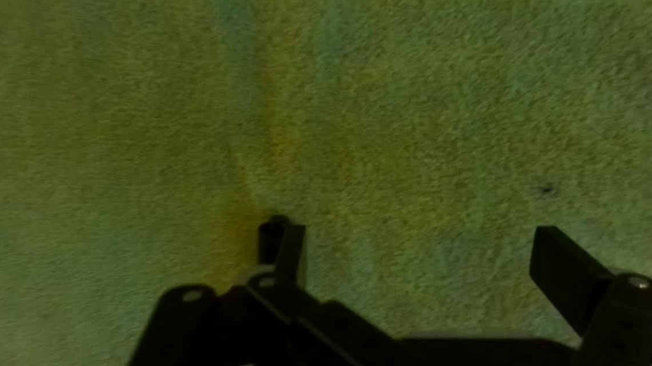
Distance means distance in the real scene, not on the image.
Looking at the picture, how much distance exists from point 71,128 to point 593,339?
229 mm

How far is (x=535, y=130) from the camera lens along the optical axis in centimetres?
17.3

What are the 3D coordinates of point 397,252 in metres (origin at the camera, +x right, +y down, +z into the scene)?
(0.034, 0.033, 0.200)

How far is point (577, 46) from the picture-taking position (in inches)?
6.37

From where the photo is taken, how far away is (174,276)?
22.7cm

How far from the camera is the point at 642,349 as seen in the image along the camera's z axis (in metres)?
0.081

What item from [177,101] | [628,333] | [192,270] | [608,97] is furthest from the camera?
[192,270]

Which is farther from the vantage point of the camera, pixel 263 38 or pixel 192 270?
pixel 192 270

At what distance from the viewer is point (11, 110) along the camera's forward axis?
0.708ft

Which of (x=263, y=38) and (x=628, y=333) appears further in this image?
(x=263, y=38)

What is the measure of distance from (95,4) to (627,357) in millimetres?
228

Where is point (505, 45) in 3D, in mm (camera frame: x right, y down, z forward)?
(72, -55, 167)

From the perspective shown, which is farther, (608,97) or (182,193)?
(182,193)

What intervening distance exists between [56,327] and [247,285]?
202 mm

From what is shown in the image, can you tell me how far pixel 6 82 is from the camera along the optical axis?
212 millimetres

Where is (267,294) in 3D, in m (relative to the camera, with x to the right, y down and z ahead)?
(-0.015, 0.029, 0.110)

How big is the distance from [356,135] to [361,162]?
0.013 metres

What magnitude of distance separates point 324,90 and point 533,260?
0.109 meters

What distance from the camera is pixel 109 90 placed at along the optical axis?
203 mm

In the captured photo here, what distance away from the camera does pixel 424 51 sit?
17.3 cm

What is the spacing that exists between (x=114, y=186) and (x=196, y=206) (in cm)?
4.4

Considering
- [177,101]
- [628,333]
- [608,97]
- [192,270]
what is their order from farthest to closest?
[192,270] → [177,101] → [608,97] → [628,333]

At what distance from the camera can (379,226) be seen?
7.78 inches
